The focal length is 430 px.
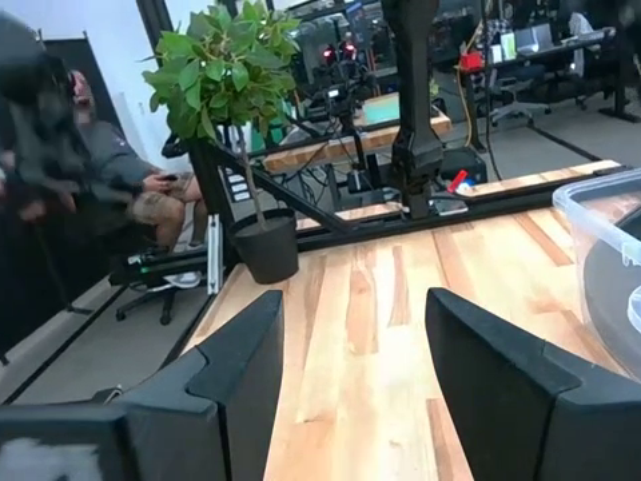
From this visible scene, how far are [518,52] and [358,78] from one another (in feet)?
9.127

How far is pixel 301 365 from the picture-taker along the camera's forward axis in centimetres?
51.1

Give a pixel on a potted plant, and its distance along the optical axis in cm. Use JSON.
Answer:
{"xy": [225, 80], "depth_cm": 54.5}

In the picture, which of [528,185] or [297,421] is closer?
[297,421]

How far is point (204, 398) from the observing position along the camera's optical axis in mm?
58

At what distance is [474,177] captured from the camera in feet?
7.275

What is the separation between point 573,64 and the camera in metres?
4.364

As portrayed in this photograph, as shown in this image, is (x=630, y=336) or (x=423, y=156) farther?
(x=423, y=156)

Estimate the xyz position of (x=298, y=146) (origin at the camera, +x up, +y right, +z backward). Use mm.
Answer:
(413, -96, -1904)

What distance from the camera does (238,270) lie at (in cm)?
82.1

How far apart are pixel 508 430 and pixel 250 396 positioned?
0.139 feet

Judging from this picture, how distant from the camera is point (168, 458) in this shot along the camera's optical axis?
44 millimetres

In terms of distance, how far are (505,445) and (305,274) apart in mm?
666

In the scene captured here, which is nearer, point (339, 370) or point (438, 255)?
point (339, 370)

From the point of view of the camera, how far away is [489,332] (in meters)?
0.079

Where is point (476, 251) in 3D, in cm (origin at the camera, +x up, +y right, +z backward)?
(-1.7, 24.0, -66.6)

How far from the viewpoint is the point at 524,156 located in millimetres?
3447

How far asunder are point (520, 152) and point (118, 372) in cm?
332.1
